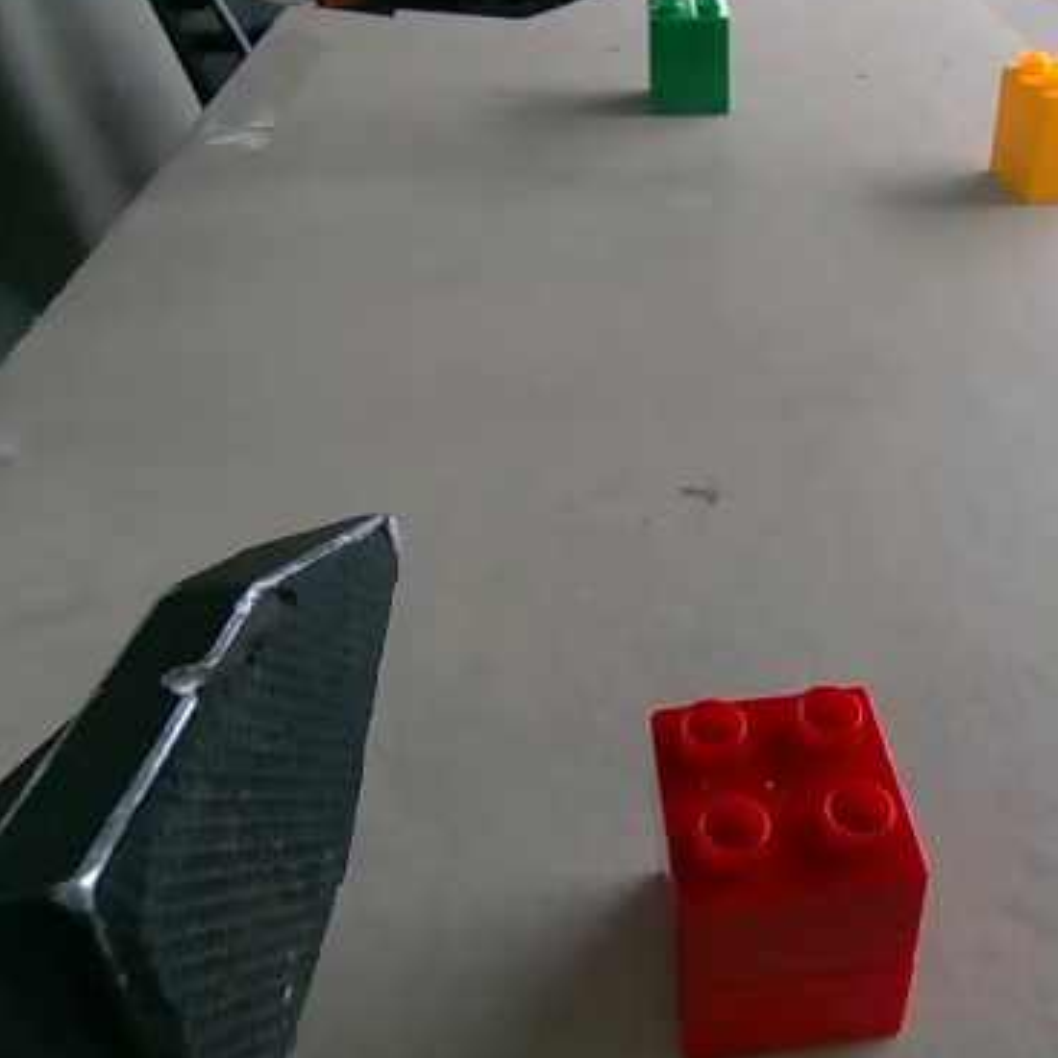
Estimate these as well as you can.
distance from camera to the red cube @ (791, 863)?
=> 13.8 centimeters
For a 1 centimeter opening, is the red cube @ (791, 863) narrow enough?
=> no
length the red cube @ (791, 863) please
=> 4.7 centimeters
